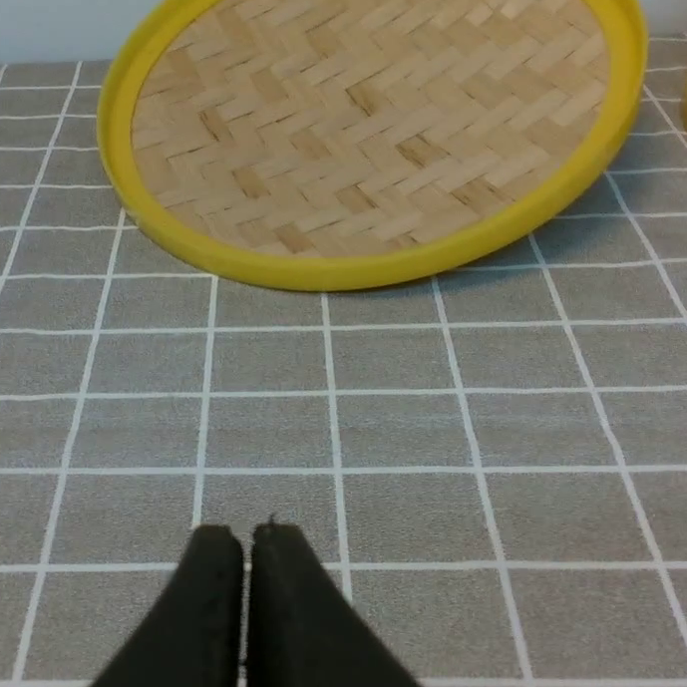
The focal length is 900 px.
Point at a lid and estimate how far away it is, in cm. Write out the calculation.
Position in the image: (374, 137)
Edges: (99, 144), (621, 144)
Span in the image = 621 - 99 = 522 px
Actual span ≈ 23.6 cm
Distance from the camera = focal length * actual span / span in the image = 900 * 23.6 / 522 = 40.7 cm
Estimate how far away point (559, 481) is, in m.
0.298
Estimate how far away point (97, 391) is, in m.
0.341
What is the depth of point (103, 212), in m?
0.439
